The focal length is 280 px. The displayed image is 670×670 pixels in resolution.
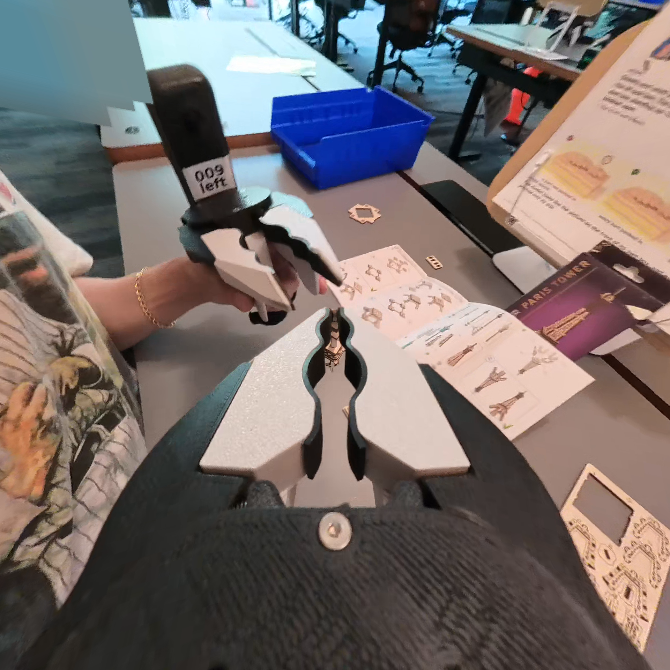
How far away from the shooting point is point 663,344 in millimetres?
306

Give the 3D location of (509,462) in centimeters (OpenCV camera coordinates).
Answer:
(4.0, 3.0, 6.5)

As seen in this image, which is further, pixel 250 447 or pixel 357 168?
pixel 357 168

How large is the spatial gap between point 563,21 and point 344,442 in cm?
252.4

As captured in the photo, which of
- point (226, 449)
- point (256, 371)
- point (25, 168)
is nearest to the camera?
point (226, 449)

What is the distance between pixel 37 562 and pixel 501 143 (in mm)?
3435

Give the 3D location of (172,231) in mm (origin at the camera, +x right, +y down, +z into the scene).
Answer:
(-275, -176, 477)

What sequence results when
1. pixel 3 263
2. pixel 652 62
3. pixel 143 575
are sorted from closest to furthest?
pixel 143 575 → pixel 3 263 → pixel 652 62

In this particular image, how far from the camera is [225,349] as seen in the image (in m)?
0.360

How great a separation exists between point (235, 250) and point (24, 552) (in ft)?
0.746

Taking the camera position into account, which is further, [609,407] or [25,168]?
[25,168]

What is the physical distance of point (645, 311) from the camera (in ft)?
0.956

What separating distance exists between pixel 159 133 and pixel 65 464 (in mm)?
235

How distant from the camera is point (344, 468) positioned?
294mm

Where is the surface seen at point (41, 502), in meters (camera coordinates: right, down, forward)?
(-0.185, 0.105, 0.176)

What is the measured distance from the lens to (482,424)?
74 millimetres

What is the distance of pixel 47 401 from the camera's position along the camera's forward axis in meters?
0.186

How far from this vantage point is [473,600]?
1.66 inches

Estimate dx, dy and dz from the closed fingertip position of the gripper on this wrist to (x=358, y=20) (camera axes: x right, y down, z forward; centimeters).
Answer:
(36.6, -493.6, 427.6)

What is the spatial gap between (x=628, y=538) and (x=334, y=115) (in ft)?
2.895

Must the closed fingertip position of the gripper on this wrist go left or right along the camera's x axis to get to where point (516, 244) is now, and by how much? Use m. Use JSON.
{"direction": "right", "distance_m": 0.347}

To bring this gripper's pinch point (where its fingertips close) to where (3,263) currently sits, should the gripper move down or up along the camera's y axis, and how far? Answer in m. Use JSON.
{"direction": "up", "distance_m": 0.032}

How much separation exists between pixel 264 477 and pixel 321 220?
0.531 meters

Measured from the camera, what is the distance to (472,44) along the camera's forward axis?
164.2 centimetres

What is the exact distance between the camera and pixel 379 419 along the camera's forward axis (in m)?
0.075

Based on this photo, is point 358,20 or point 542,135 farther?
point 358,20

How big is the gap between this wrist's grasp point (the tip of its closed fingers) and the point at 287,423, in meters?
0.088
